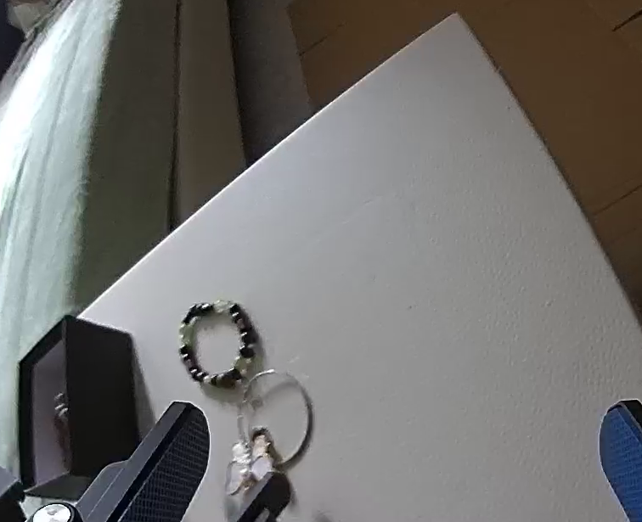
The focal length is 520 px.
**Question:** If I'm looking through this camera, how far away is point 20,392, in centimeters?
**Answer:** 38.4

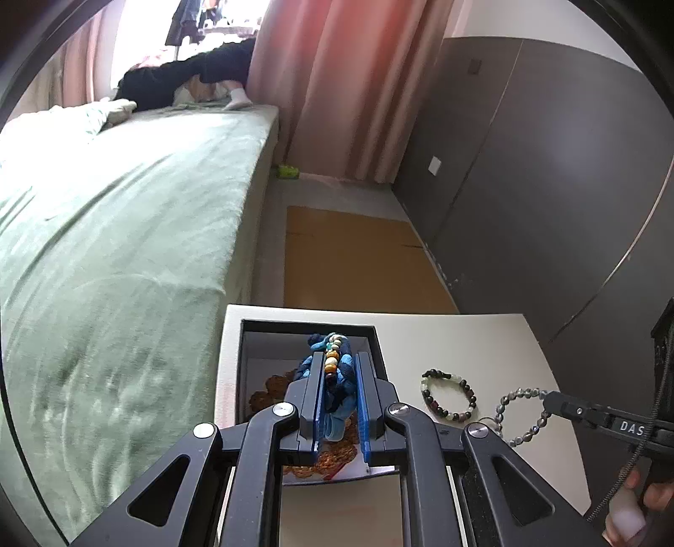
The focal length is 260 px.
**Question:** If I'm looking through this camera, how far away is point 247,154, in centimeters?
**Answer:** 56.2

